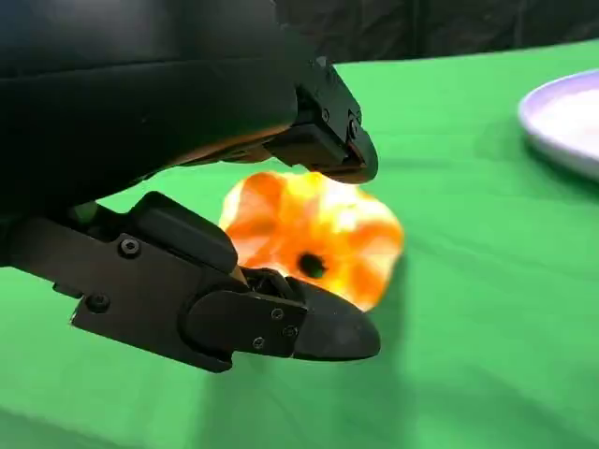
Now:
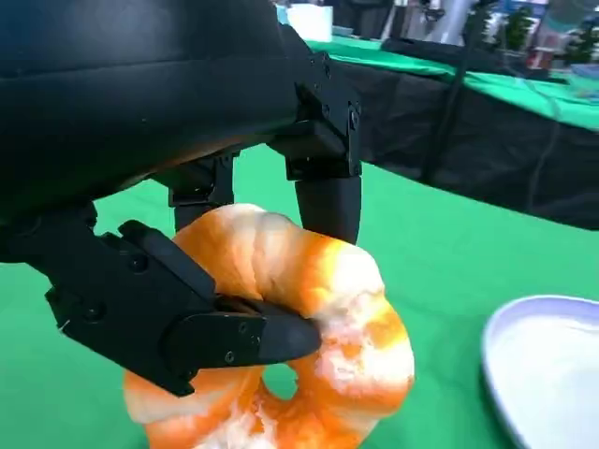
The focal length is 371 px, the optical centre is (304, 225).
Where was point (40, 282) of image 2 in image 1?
hidden
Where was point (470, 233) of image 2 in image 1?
[475, 75]
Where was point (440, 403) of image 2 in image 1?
[497, 171]
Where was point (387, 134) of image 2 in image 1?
[365, 46]
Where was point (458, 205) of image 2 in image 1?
[455, 62]
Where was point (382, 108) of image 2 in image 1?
[352, 23]
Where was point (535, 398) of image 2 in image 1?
[574, 143]
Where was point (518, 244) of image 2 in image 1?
[521, 69]
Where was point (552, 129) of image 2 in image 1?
out of view
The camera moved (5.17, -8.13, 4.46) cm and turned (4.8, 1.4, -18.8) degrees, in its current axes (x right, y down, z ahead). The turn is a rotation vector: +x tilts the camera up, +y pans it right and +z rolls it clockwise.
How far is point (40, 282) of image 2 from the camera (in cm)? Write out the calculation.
In image 1: hidden, so can't triangulate
Estimated depth: about 27.2 cm
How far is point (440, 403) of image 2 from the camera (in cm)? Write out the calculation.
In image 1: (497, 171)
Lens distortion: small
With the camera's turn undone = (497, 171) rotated by (-4.8, -1.4, 18.8) degrees = (487, 265)
Shift in y = 265 - 403 = -138 px
Pixels from centre = 265 - 225 = 40 px
Depth = (focal length * move down - pixels from centre * move ahead) / shift = (371 * (-8.13) - 40 * 4.46) / (-138) = (-3016.23 - 178.4) / (-138) = -3194.63 / (-138) = 23.1 cm
